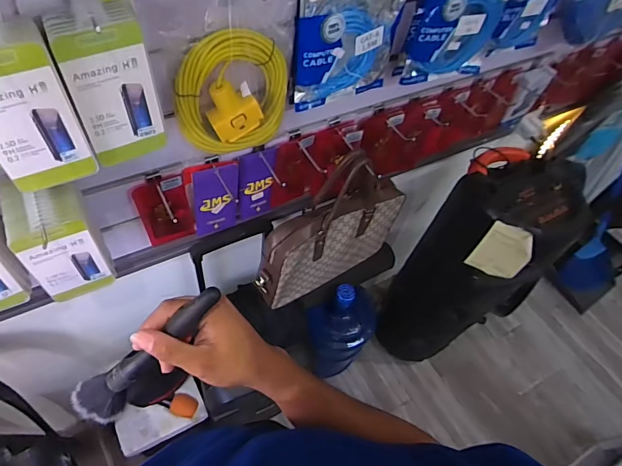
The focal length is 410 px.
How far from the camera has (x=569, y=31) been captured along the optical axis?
2.758 feet

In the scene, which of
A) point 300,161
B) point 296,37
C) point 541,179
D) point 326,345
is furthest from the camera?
point 326,345

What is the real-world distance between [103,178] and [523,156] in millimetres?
918

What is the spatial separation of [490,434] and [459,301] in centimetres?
59.2

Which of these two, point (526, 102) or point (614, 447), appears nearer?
point (526, 102)

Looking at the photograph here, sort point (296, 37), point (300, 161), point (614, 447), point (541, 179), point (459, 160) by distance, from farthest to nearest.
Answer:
point (614, 447) > point (459, 160) > point (541, 179) > point (300, 161) > point (296, 37)

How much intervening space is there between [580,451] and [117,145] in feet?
5.593

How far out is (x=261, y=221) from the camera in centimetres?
89.0

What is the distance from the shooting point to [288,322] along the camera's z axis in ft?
3.511

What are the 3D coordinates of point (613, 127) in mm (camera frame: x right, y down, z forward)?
(933, -329, 1372)

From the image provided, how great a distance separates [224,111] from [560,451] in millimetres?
1597

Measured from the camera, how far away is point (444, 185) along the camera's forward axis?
3.974 feet

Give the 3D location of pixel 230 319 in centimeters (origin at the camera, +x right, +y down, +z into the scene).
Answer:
(-7.8, 8.2, 38.4)

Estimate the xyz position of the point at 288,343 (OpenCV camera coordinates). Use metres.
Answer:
(-0.062, 0.292, 1.080)

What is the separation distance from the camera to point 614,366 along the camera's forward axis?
1.774 m

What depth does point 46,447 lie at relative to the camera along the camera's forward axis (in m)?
0.923

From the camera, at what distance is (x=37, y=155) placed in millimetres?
419

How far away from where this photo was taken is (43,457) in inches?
36.03

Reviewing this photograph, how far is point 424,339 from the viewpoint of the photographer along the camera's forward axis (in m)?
1.405

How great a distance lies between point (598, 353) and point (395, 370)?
890 mm

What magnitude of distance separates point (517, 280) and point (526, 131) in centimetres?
46.6

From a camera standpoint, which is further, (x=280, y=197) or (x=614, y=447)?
(x=614, y=447)
